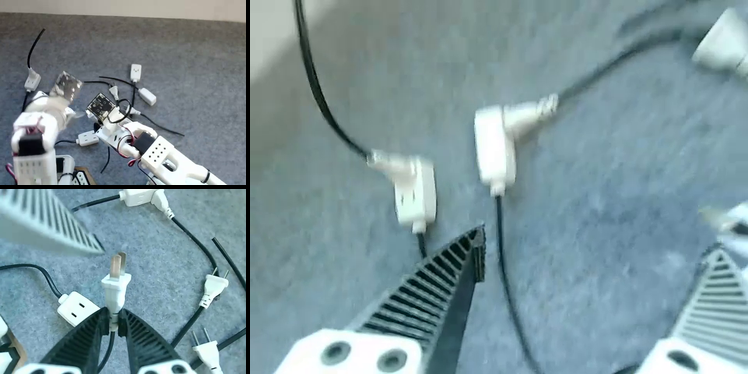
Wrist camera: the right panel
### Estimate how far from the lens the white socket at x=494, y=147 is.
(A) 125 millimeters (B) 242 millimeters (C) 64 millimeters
B

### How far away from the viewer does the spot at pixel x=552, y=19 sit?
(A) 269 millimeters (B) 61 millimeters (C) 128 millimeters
A

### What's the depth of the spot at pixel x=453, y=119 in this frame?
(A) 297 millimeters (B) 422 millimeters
A

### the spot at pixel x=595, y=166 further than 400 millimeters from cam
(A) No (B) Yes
A

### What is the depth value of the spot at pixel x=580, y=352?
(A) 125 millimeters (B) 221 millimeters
B

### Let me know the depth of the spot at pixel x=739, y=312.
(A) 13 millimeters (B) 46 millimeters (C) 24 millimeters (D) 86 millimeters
D

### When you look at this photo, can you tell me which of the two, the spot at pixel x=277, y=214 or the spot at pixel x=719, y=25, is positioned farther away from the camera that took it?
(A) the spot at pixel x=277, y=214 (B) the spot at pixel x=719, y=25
A

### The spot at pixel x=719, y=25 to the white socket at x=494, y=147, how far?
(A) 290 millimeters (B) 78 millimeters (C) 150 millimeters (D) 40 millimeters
C

